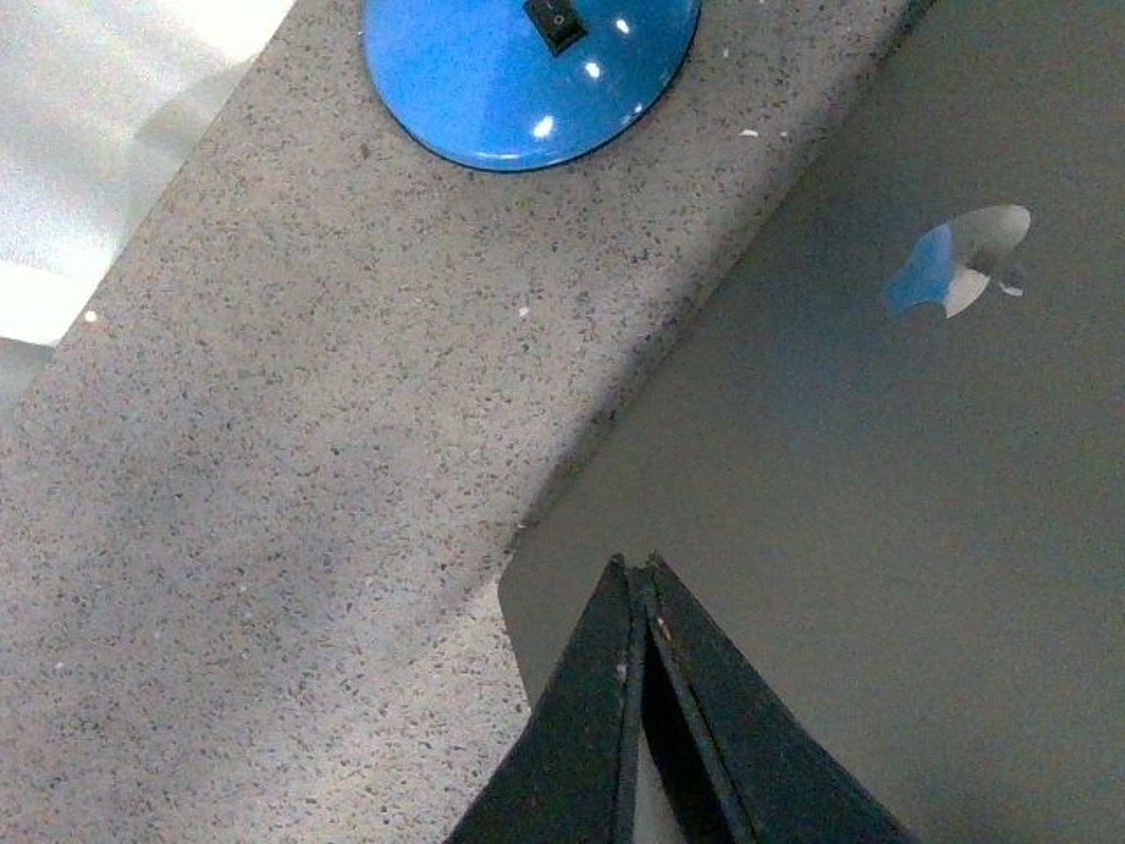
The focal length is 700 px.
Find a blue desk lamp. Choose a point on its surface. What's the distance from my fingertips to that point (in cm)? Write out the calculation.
Where the fingertips would meet: pixel (623, 580), depth ≈ 10.2 cm
Blue desk lamp: pixel (501, 83), depth ≈ 26.6 cm
Ahead = object depth - fingertip depth = 26.6 - 10.2 = 16.4 cm
Right of the fingertips ≈ -3.2 cm
Down from the fingertips ≈ -15.4 cm
Straight-line distance = √(ahead² + right² + down²) = √(16.4² + (-3.2)² + (-15.4)²) = 22.7 cm
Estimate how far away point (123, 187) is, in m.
0.324
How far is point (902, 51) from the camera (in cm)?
24.5
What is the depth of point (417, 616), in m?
0.269
